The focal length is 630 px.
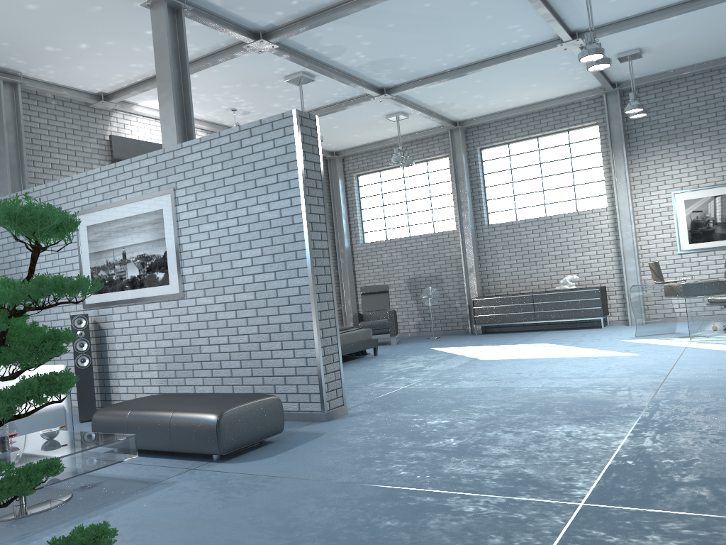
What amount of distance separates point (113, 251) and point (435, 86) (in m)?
5.60

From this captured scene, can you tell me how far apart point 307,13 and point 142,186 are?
2.56 metres

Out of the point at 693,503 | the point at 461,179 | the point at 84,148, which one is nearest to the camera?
the point at 693,503

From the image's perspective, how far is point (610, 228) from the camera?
1071 cm

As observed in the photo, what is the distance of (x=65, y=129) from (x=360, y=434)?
6283mm

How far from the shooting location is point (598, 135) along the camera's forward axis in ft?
35.9

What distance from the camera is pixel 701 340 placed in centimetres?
735

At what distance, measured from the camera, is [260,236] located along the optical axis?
17.3ft

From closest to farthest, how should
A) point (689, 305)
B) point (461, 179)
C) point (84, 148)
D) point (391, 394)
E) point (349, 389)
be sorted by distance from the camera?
point (391, 394), point (349, 389), point (689, 305), point (84, 148), point (461, 179)

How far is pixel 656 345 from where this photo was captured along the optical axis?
7524mm

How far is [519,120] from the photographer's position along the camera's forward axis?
11480mm

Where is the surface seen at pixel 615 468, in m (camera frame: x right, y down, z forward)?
(1.24, 0.97, 3.10)

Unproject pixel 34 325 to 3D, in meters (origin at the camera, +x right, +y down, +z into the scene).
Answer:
(-0.92, 0.15, 1.77)

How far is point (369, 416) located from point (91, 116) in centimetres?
621

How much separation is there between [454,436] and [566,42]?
19.3 feet

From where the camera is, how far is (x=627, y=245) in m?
10.4

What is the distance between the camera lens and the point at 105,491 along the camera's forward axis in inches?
142

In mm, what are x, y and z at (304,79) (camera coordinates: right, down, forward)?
(-796, -2628, 8554)

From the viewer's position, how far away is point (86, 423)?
6.03 metres

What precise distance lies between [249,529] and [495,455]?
1477mm

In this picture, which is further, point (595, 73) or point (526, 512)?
point (595, 73)

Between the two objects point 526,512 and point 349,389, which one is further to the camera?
point 349,389

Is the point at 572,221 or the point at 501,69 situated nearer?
the point at 501,69
